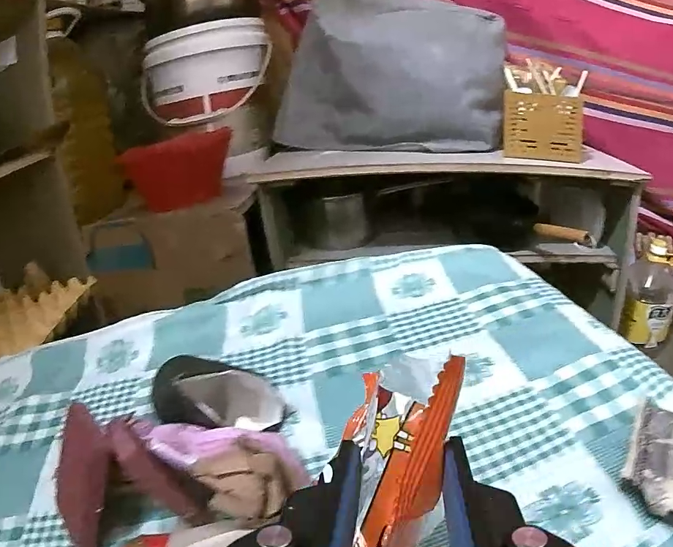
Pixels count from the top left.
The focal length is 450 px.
Question: Farther one, the checkered tablecloth at (268, 331) or the striped pink cloth at (619, 24)?
(A) the checkered tablecloth (B) the striped pink cloth
Answer: (B) the striped pink cloth

Question: Which has the larger distance to the camera, the yellow holder at (541, 121) or the orange snack wrapper at (399, 484)?
(A) the orange snack wrapper (B) the yellow holder
Answer: (B) the yellow holder

Question: The grey cushion at (391, 68) vs the oil bottle at (652, 301): is the first one nearer the camera?
(A) No (B) Yes
Answer: (B) Yes

